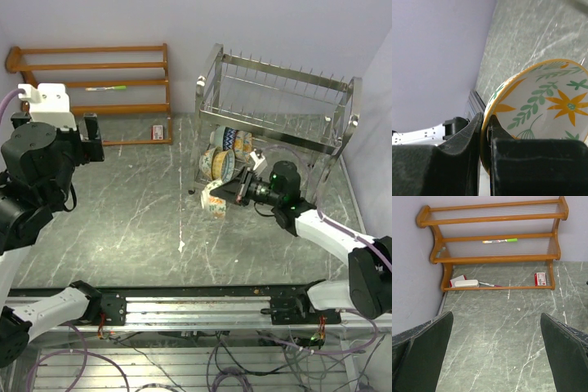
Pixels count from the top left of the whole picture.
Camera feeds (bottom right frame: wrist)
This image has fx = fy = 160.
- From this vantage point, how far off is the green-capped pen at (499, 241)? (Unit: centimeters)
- That's 65.8 cm.
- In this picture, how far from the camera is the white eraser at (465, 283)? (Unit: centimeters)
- Depth: 70.9 cm.
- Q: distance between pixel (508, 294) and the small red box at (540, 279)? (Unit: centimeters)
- Best guess: 15.3 cm.
